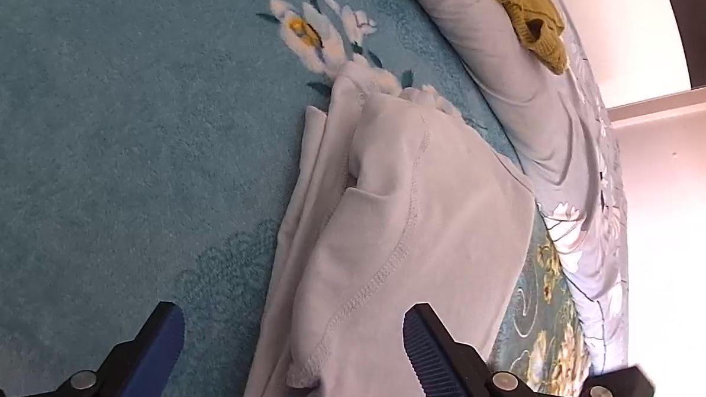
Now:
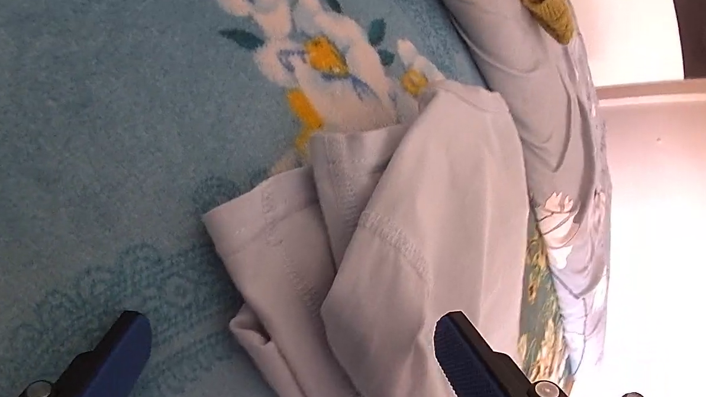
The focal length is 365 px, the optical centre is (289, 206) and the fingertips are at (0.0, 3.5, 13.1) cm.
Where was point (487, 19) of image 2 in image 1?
[491, 62]
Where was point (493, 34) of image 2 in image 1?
[497, 72]
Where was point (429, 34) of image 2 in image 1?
[446, 78]
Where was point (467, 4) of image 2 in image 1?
[474, 51]
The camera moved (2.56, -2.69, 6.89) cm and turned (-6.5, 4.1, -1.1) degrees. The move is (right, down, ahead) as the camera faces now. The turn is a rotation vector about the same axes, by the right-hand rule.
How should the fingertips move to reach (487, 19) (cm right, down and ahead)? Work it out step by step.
Match in image 1: (491, 62)
Lens distortion: too large to triangulate
Depth ≈ 23.4 cm
Right of the camera ≈ 16.0 cm
Down from the camera ≈ -15.1 cm
Offset = (right, down, depth) - fingertips = (16.0, -15.1, 23.4) - (0.0, 3.5, 13.1) = (16.0, -18.6, 10.3) cm
Between the fingers? no
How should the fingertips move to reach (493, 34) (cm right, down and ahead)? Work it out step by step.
Match in image 1: (497, 72)
Lens distortion: too large to triangulate
Depth ≈ 24.2 cm
Right of the camera ≈ 16.9 cm
Down from the camera ≈ -14.3 cm
Offset = (right, down, depth) - fingertips = (16.9, -14.3, 24.2) - (0.0, 3.5, 13.1) = (16.9, -17.8, 11.1) cm
Between the fingers? no
